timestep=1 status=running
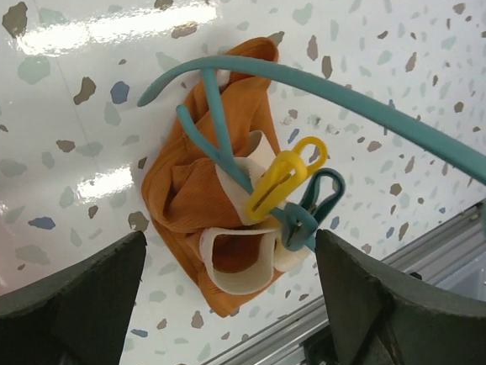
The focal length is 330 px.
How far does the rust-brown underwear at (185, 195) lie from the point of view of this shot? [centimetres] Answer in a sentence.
Along the camera's viewing axis, the rust-brown underwear at (185, 195) is 22.3 cm out.
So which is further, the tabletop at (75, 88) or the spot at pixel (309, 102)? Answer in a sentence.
Out of the tabletop at (75, 88) and the spot at pixel (309, 102), the one further from the camera is the spot at pixel (309, 102).
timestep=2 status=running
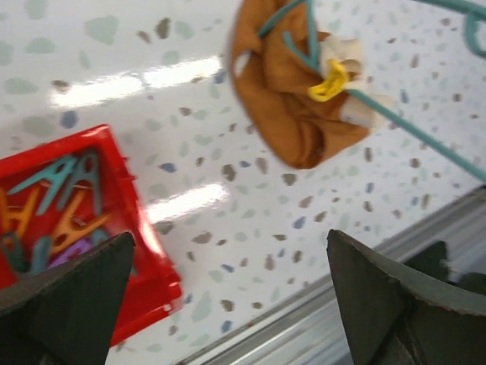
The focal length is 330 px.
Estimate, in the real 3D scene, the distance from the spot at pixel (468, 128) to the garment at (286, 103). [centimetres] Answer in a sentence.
From the spot at pixel (468, 128) to the garment at (286, 103) it is 36.7 cm.
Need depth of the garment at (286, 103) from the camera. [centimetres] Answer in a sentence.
The range from the camera to the garment at (286, 103) is 36.7 cm.
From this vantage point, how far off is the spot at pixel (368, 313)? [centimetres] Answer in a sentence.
The spot at pixel (368, 313) appears at a camera distance of 10.1 cm.
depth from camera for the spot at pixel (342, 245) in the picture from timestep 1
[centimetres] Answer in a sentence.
Along the camera's viewing axis, the spot at pixel (342, 245) in the picture from timestep 1 is 12.0 cm out.
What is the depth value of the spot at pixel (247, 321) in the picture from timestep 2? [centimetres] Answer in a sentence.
The distance between the lens and the spot at pixel (247, 321) in the picture from timestep 2 is 38.4 cm.
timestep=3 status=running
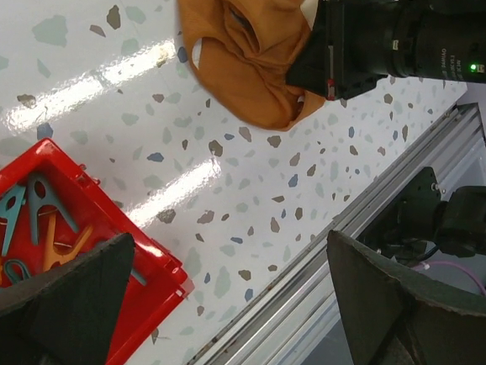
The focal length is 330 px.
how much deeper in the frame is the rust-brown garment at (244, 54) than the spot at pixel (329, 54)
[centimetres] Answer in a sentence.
The depth of the rust-brown garment at (244, 54) exceeds that of the spot at pixel (329, 54) by 6.3 cm.
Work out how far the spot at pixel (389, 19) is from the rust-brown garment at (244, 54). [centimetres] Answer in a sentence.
A string stretched from the spot at pixel (389, 19) to the rust-brown garment at (244, 54) would measure 14.9 cm.
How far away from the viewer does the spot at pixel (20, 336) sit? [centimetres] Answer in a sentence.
By my estimate, the spot at pixel (20, 336) is 7.3 cm from the camera.
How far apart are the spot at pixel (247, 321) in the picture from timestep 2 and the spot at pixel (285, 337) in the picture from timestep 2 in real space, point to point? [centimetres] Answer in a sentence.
A straight line from the spot at pixel (247, 321) in the picture from timestep 2 to the spot at pixel (285, 337) in the picture from timestep 2 would be 6.3 cm long.
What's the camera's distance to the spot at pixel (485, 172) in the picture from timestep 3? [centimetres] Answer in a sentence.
The depth of the spot at pixel (485, 172) in the picture from timestep 3 is 65.4 cm.
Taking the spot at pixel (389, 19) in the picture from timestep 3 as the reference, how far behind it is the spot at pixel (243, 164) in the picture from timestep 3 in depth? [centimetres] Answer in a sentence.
The additional distance from the camera to the spot at pixel (243, 164) in the picture from timestep 3, beyond the spot at pixel (389, 19) in the picture from timestep 3, is 12.8 cm.
